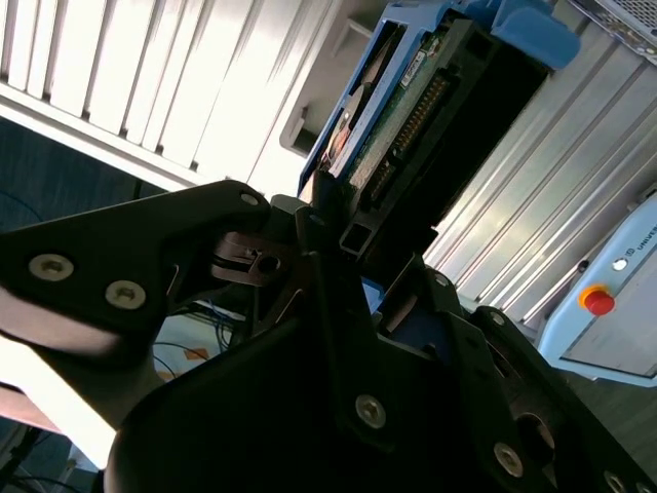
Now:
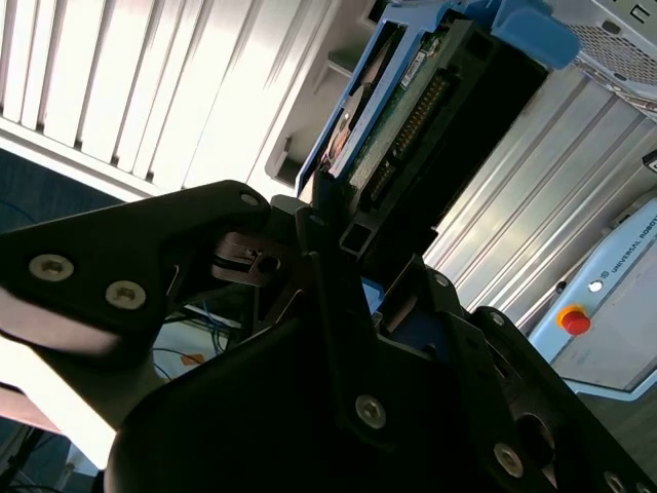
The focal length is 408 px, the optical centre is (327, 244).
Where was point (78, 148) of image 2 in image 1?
[86, 119]
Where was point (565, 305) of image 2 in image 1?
[587, 285]
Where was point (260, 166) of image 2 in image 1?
[274, 139]
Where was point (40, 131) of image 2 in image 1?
[46, 101]
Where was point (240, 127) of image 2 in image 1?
[254, 96]
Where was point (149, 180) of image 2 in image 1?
[159, 153]
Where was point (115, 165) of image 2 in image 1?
[124, 137]
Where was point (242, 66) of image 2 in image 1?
[258, 30]
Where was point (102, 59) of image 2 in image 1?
[111, 22]
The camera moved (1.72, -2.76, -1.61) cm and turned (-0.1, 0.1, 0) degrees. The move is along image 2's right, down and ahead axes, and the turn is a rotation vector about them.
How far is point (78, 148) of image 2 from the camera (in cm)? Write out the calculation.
In image 1: (86, 119)
Lens distortion: small
With the camera's turn undone = (86, 119) rotated by (0.1, -0.1, 0) degrees = (85, 118)
Shift in y = 118 − 148 = -30 px
Pixels from centre = 118 − 244 = -126 px
Depth = (focal length × move down − pixels from centre × move ahead) / shift = (408 × (-2.76) − (-126) × (-1.61)) / (-30) = (-1126.08 − 202.86) / (-30) = -1328.94 / (-30) = 44.3 cm
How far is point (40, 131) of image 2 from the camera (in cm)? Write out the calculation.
In image 1: (46, 101)
Lens distortion: small
With the camera's turn undone = (46, 101) rotated by (0.1, -0.1, 0) degrees = (45, 100)
Shift in y = 100 − 131 = -31 px
Pixels from centre = 100 − 244 = -144 px
Depth = (focal length × move down − pixels from centre × move ahead) / shift = (408 × (-2.76) − (-144) × (-1.61)) / (-31) = (-1126.08 − 231.84) / (-31) = -1357.92 / (-31) = 43.8 cm
